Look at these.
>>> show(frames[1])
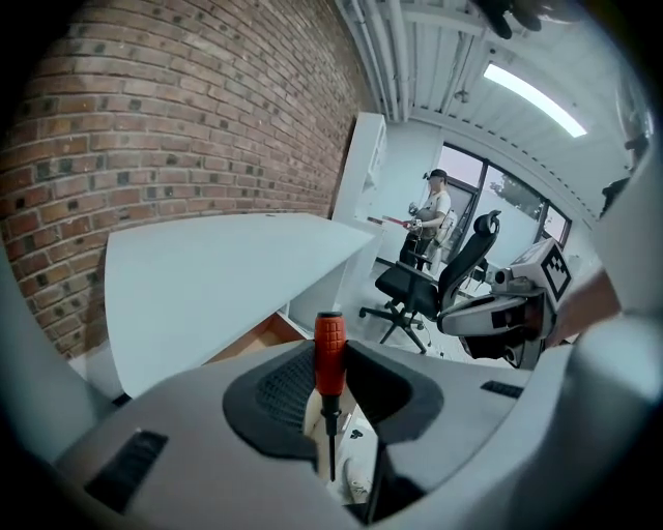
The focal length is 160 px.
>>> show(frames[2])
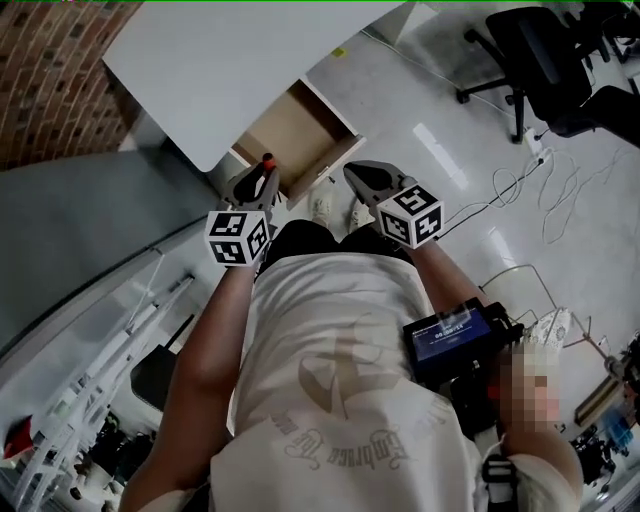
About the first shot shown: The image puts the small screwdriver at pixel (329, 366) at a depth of 10.4 cm.
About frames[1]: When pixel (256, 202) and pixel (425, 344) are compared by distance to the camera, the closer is pixel (256, 202).
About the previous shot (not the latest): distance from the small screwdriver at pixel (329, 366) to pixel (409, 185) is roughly 300.6 cm
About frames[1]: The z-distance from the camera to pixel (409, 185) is 235.9 cm.
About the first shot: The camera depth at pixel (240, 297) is 23.1 cm.
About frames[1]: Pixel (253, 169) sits 68.9 cm from the camera.
